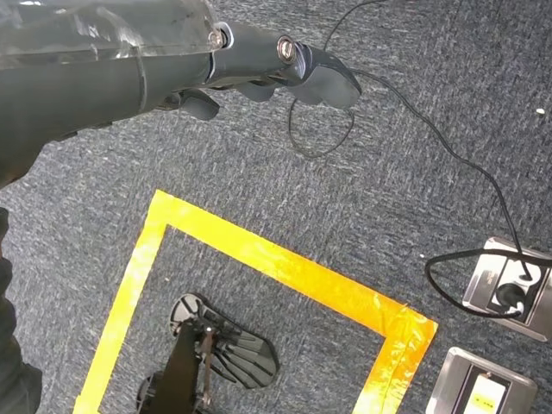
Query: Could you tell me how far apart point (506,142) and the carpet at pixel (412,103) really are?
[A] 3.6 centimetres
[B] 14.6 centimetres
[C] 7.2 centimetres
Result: [B] 14.6 centimetres
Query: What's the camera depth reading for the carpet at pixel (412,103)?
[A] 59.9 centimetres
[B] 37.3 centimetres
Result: [A] 59.9 centimetres
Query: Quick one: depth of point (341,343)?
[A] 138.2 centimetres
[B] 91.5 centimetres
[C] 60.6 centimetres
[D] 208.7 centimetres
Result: [C] 60.6 centimetres
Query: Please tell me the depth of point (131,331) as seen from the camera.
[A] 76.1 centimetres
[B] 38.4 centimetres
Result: [A] 76.1 centimetres
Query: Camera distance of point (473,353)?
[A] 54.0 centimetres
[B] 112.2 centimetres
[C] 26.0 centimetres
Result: [A] 54.0 centimetres
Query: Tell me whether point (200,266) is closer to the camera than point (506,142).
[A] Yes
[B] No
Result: [B] No
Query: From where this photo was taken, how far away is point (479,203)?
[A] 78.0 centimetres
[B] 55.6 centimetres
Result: [B] 55.6 centimetres
